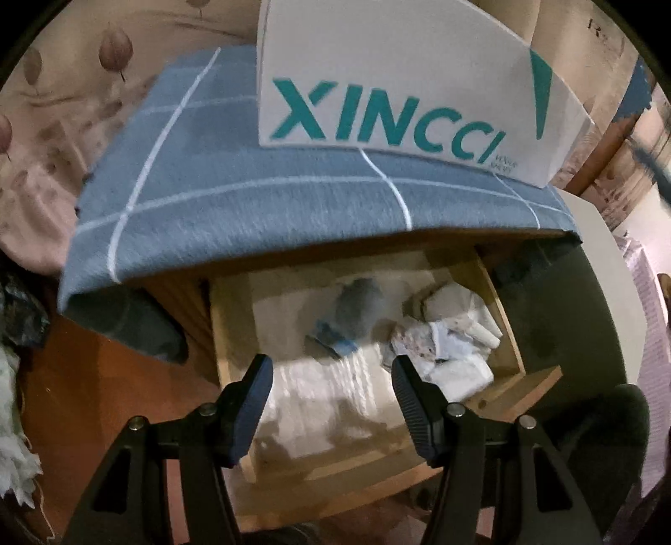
Given 20 cm, is the blue checked cloth @ (234,188) nearer the camera than that? True or false?
=> true
depth from camera for pixel (424,328)
=> about 29.9 cm
What is the Euclidean distance between the blue checked cloth @ (234,188) and pixel (144,373)?
=> about 57.3 cm
So how far away from us is pixel (292,132) in this picture?
=> about 12.0 cm
